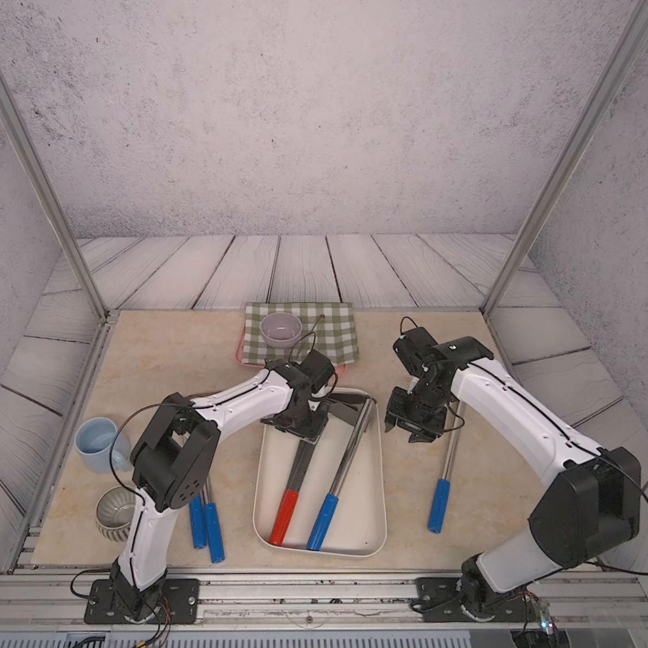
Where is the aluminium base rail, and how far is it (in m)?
(581, 601), 0.759 m
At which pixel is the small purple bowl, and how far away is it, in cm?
(275, 328), 114.0 cm
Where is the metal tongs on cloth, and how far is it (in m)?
(321, 319), 1.187 m
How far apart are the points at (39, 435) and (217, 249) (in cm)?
63.3
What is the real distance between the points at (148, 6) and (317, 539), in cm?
101.3
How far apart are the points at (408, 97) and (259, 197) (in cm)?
38.3
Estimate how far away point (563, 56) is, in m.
0.780
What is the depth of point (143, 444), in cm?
54.6
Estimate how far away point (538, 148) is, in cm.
90.9
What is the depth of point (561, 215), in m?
0.954
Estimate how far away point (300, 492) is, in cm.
85.4
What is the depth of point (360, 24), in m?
0.740
